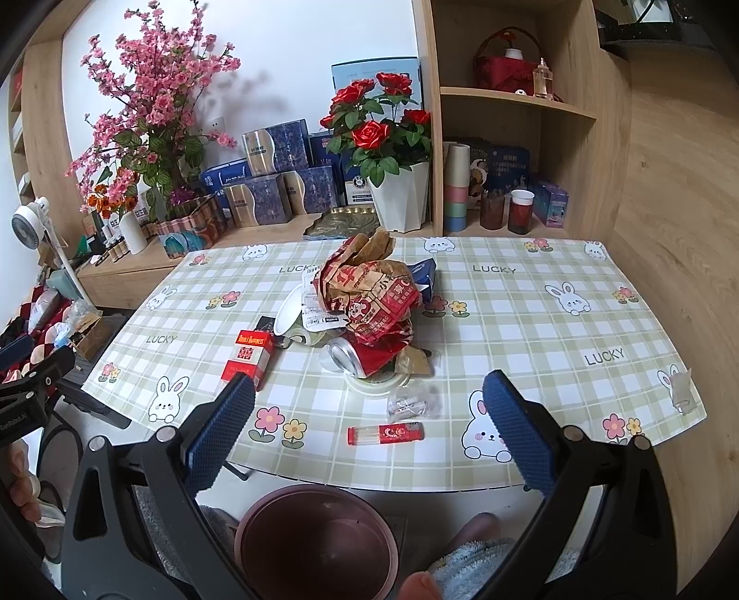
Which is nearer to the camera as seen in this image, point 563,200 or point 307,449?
point 307,449

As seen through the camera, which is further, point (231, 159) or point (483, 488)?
point (231, 159)

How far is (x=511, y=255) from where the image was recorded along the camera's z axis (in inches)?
22.71

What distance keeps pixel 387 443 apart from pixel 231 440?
0.831ft

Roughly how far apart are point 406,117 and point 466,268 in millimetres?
390

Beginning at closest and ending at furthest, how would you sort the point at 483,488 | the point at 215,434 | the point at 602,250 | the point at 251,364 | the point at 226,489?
the point at 215,434, the point at 483,488, the point at 251,364, the point at 602,250, the point at 226,489

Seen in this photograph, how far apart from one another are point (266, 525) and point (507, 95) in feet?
3.240

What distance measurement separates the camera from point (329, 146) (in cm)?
59.6

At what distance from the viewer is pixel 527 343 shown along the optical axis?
0.385 m

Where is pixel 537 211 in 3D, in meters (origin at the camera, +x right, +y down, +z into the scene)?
(0.533, -0.270, 0.771)

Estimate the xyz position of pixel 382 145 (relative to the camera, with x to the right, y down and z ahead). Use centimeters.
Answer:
(2.7, -34.0, 58.1)

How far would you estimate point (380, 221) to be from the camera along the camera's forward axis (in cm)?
77.8

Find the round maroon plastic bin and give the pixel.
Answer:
(317, 543)

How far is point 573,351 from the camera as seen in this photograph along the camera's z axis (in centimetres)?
35.7

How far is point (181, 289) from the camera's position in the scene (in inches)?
24.02

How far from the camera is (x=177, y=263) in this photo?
0.834 m

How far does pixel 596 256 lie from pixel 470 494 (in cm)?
70.6

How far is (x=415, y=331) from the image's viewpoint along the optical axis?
0.435m
